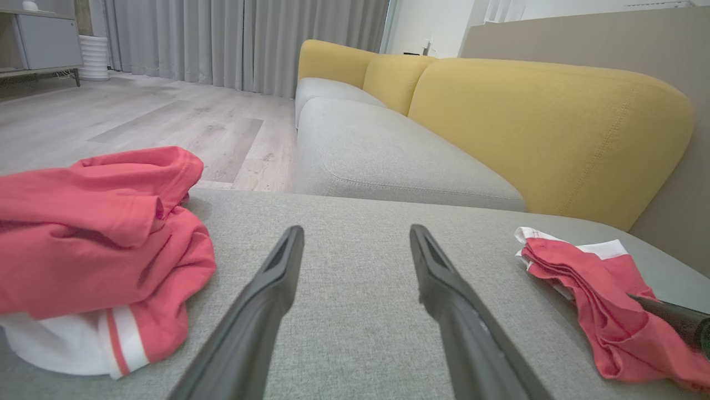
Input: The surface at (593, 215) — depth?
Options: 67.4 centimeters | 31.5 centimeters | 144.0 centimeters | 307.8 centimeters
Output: 67.4 centimeters
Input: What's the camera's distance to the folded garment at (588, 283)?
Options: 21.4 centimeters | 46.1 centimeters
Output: 21.4 centimeters
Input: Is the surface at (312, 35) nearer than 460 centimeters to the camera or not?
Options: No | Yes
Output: Yes
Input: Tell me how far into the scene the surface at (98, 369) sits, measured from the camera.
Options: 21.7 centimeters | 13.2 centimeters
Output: 13.2 centimeters
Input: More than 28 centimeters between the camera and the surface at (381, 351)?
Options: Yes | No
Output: No
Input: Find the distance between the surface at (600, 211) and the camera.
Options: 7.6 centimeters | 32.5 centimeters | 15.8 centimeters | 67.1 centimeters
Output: 67.1 centimeters
